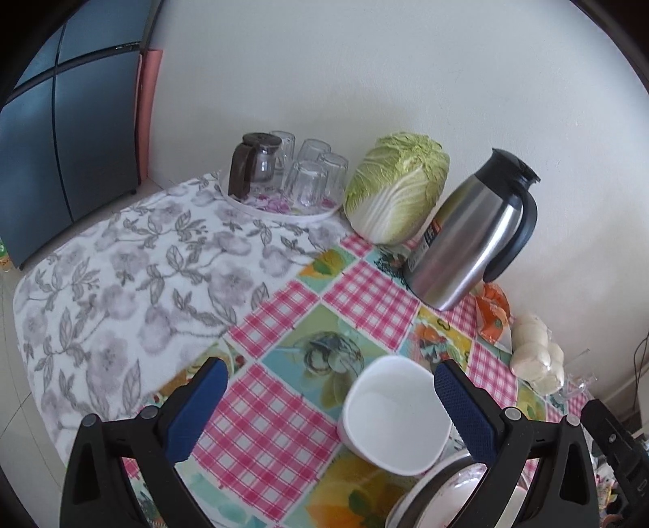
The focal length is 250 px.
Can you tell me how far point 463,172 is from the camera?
41.5 centimetres

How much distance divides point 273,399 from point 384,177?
327 millimetres

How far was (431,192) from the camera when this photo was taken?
340 millimetres

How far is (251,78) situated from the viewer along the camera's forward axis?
1.665 ft

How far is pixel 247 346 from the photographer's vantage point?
0.260 metres

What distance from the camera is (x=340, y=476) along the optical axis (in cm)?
19.4

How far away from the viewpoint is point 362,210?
15.62 inches

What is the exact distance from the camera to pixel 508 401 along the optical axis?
0.983 ft

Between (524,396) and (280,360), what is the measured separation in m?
0.425

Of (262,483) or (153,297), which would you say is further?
(153,297)

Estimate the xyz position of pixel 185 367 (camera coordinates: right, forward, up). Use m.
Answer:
(-0.149, 0.220, -0.084)

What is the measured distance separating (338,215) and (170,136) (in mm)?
961

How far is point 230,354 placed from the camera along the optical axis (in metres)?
0.246

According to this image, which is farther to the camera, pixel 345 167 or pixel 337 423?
pixel 345 167

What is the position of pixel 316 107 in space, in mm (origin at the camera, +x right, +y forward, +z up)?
(-28, 486, 430)

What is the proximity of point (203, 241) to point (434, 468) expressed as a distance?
1.334 feet

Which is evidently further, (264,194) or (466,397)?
(264,194)

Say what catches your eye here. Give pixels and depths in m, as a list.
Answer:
- tray (271, 203): 0.426 m
- grey floral cloth (121, 284): 0.246 m
- white square bowl (395, 414): 0.253 m
- napa cabbage (395, 187): 0.341 m
